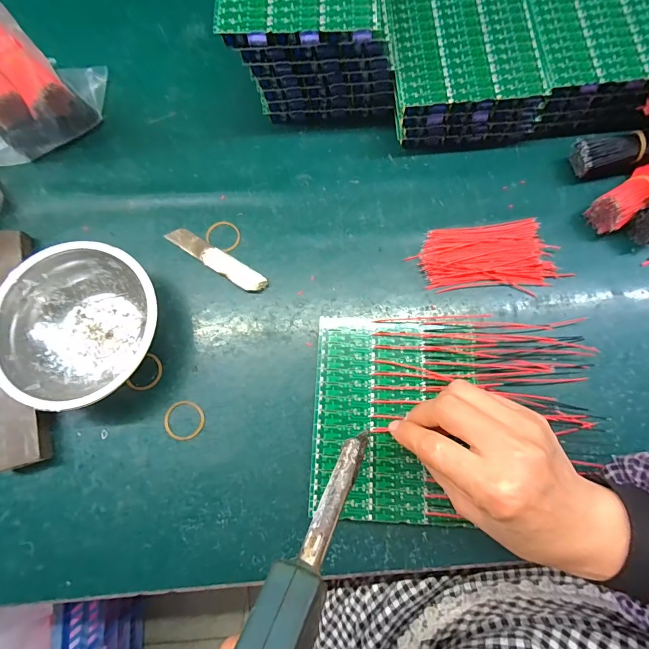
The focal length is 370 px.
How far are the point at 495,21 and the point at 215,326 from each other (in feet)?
1.190

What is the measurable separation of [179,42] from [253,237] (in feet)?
0.780

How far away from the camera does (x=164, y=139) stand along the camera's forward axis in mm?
363

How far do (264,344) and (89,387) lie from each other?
0.142 metres

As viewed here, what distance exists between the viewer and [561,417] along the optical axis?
0.950 ft

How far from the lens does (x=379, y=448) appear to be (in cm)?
27.9

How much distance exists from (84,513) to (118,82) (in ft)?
1.321

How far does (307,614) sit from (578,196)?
389mm

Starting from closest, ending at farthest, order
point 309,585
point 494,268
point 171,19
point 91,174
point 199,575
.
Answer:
1. point 309,585
2. point 199,575
3. point 494,268
4. point 91,174
5. point 171,19

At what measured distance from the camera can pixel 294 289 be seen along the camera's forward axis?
324 millimetres

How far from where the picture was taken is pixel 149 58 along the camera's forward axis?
38.3 centimetres

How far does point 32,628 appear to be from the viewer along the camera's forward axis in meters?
0.758

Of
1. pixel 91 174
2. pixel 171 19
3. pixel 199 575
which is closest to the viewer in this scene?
pixel 199 575

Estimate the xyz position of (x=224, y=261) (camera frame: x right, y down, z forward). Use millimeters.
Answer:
(-89, -55, 328)

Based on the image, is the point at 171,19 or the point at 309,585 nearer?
the point at 309,585

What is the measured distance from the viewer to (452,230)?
0.332 metres

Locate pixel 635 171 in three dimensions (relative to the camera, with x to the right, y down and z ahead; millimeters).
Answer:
(284, -140, 339)

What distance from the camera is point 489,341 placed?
0.295 m

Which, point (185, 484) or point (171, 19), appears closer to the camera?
point (185, 484)

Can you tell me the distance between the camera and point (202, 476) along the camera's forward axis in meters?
0.289

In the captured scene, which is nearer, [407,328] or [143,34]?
[407,328]

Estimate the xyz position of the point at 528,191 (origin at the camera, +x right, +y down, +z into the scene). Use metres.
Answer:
(0.189, -0.123, 0.344)

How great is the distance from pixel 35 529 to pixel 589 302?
480 mm
